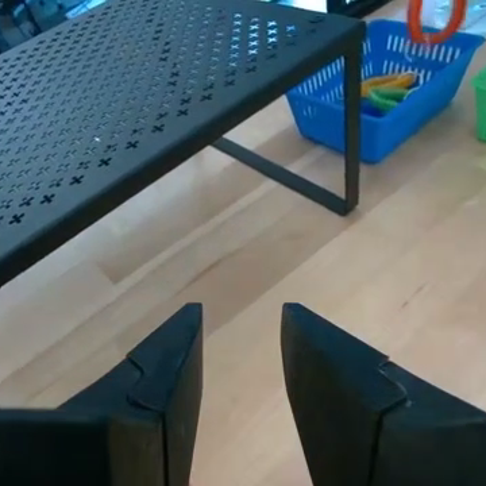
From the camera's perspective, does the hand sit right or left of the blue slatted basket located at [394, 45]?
left
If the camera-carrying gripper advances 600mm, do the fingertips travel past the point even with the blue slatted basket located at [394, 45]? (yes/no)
yes
